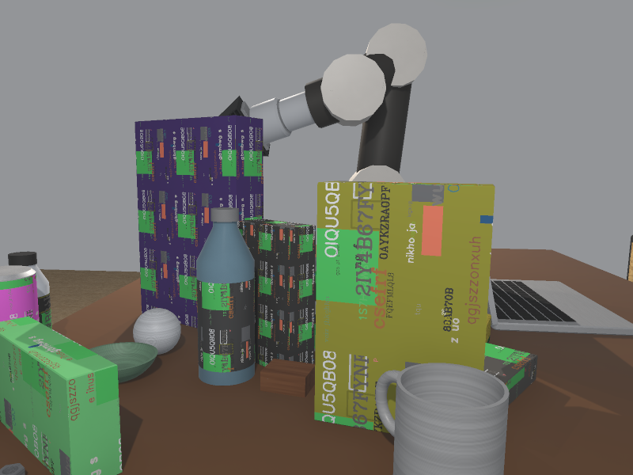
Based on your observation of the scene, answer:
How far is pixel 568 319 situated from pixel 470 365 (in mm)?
416

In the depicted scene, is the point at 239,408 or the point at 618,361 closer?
the point at 239,408

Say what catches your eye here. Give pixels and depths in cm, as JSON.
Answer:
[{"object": "block", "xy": [288, 378], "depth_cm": 51.1}, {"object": "box", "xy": [396, 287], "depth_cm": 42.2}, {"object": "bottle", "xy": [225, 303], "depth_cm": 52.2}, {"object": "ball", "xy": [157, 329], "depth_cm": 59.4}]

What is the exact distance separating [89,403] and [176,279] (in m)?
0.386

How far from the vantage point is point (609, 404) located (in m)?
0.503

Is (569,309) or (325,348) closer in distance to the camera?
(325,348)

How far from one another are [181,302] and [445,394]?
0.452m

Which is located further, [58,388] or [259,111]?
[259,111]

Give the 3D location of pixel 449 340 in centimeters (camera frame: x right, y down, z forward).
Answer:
(11.0, 8.6, 41.4)

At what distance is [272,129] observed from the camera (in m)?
0.871

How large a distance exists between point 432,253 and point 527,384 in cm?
23.3

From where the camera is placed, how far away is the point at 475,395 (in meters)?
0.386

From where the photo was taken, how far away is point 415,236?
16.21 inches

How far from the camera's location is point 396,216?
1.361ft

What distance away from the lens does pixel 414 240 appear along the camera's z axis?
1.354 ft

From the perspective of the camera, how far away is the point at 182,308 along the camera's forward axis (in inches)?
28.90

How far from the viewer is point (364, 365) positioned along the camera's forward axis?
0.441m

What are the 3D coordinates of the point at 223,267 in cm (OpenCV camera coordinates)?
(-9.6, 3.1, 51.6)
